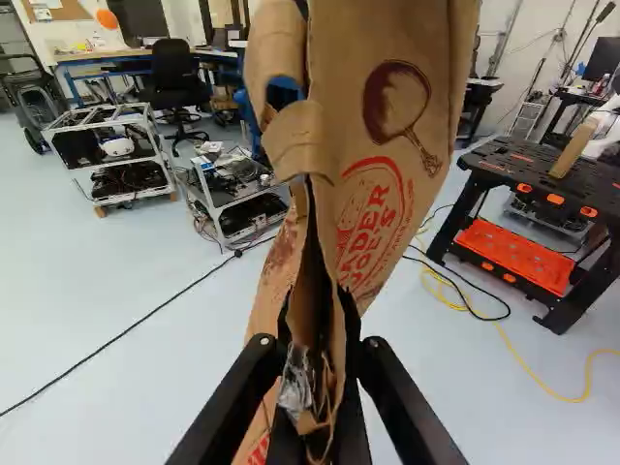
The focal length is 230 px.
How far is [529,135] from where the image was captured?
363.7 centimetres

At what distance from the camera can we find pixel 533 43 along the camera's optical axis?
10.928 feet

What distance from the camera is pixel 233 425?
91 mm

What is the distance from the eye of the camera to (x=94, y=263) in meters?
1.308

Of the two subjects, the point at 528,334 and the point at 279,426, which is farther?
the point at 528,334

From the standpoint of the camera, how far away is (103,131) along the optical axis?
1468mm

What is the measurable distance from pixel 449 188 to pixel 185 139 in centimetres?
314.9

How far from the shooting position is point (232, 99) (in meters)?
3.033

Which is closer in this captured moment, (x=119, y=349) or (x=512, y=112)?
(x=119, y=349)

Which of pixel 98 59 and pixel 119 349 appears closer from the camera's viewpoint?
pixel 119 349

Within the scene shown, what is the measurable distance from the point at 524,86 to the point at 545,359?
15.312ft

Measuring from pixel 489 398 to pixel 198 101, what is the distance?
11.227ft

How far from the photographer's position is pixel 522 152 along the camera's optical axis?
1.130 metres

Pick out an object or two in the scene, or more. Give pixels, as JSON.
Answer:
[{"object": "brown paper grocery bag", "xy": [426, 58]}]

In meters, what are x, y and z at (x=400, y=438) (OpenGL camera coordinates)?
(0.034, -0.082, -0.095)

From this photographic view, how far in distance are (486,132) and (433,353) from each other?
179.45 inches

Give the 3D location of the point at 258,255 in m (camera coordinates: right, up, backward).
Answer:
(-0.370, -0.073, -1.410)

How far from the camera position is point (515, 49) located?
351.3cm
